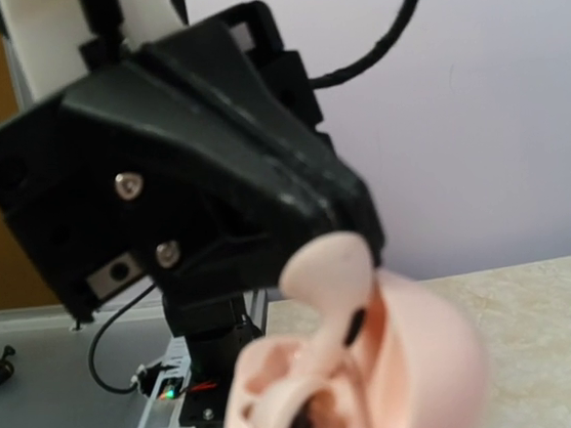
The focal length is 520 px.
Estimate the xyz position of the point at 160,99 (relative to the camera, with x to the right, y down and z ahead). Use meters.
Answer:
(-0.028, -0.025, 0.113)

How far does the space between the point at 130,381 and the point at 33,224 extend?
0.548m

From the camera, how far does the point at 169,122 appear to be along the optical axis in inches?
4.13

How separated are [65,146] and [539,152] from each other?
2.542 feet

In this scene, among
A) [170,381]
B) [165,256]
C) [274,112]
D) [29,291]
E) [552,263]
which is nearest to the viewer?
[274,112]

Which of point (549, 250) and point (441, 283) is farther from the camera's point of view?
point (549, 250)

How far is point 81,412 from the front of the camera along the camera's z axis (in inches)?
23.01

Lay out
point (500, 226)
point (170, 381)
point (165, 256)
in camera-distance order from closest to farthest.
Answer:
1. point (165, 256)
2. point (170, 381)
3. point (500, 226)

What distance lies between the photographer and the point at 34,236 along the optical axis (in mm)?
134

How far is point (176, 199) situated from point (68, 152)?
3.1 cm

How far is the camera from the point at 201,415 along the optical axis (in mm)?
539

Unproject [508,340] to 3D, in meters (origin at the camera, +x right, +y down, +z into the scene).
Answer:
(0.268, 0.153, 0.592)

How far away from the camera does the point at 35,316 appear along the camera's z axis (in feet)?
2.758

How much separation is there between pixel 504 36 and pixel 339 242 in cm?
73.7

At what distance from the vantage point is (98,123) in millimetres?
114

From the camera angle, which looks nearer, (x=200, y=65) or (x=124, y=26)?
(x=200, y=65)

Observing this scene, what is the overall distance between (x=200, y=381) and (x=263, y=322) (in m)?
0.164

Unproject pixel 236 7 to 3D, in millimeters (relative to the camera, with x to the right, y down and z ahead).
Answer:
(-16, -66, 161)

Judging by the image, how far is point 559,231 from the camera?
31.45 inches

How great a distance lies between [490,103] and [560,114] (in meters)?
0.117

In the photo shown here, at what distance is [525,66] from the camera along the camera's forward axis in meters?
0.711

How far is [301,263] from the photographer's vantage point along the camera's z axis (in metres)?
0.081

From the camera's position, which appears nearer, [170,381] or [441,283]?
[170,381]
